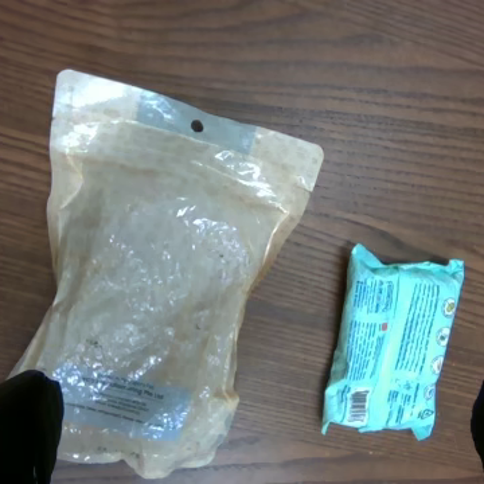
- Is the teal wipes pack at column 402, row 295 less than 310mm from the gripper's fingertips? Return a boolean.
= True
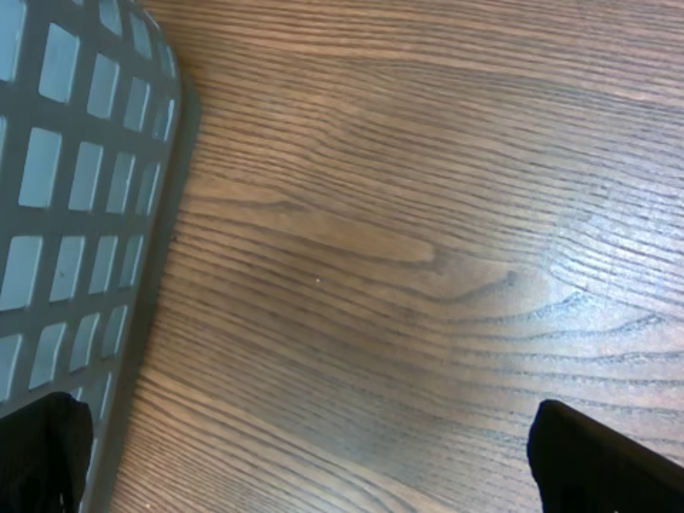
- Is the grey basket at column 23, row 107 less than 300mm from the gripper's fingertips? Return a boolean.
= True
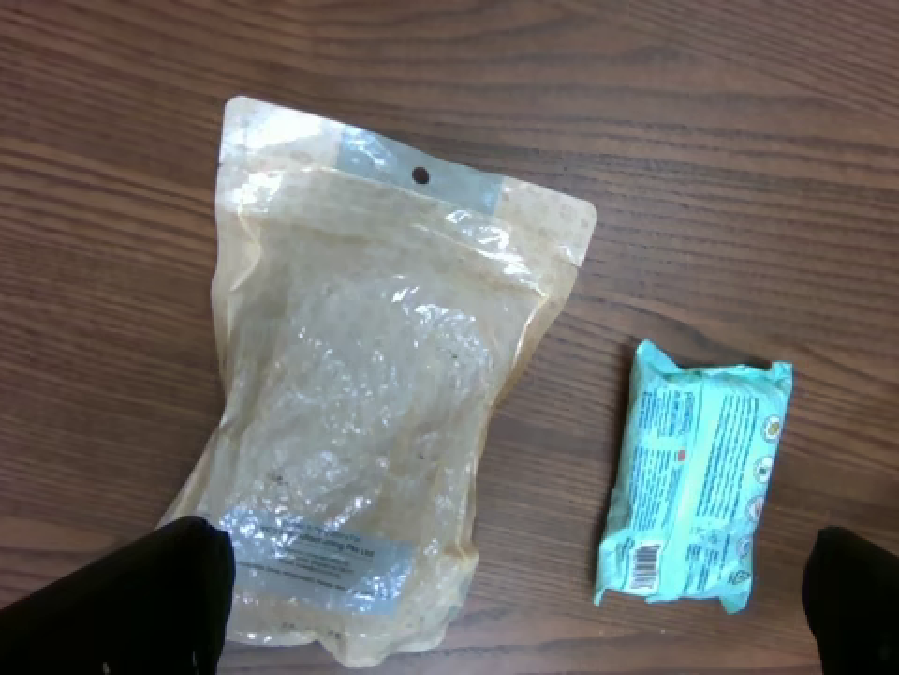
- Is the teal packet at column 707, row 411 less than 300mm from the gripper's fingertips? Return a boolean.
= True
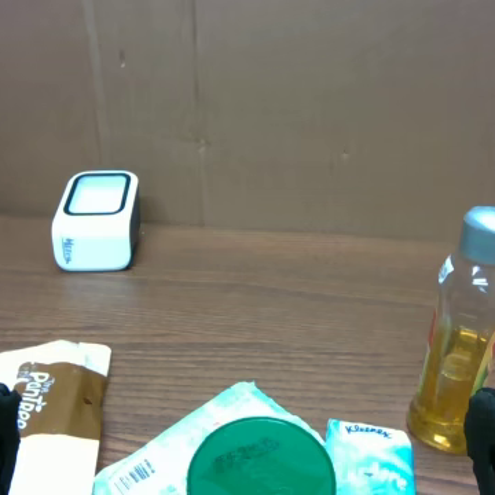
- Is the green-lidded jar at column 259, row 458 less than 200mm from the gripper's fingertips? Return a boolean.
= True
